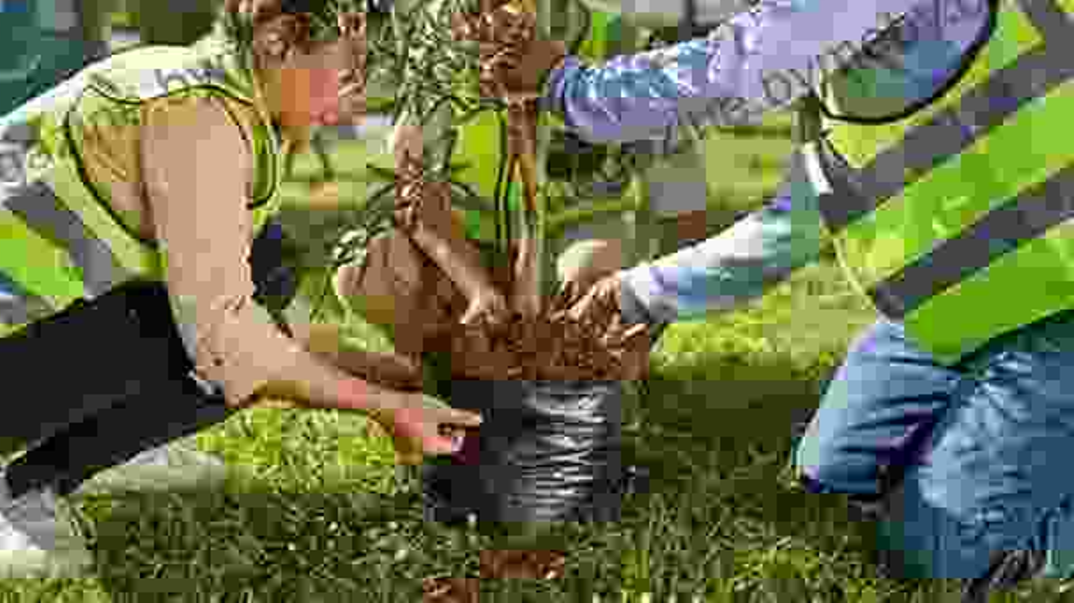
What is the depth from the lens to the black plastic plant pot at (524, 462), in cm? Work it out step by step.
Edges: (423, 468), (625, 468)
True size across the view: about 33.1 cm
Size in pixels = 625 - 423 = 202 px
Focal length: about 1260 px
Distance = focal length * true size / size in pixels = 1260 * 33.1 / 202 = 206.5 cm
